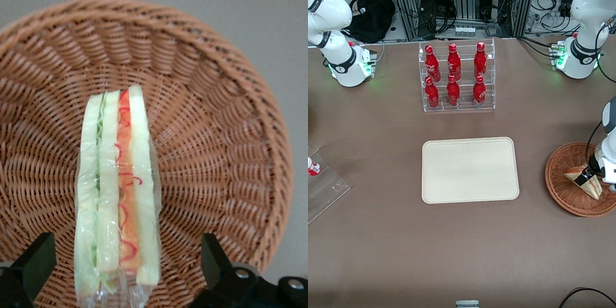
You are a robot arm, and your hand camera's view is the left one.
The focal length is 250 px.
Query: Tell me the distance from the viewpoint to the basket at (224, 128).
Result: 233 mm
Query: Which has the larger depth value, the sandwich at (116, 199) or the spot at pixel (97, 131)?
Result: The spot at pixel (97, 131)
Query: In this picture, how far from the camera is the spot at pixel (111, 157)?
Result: 164 mm
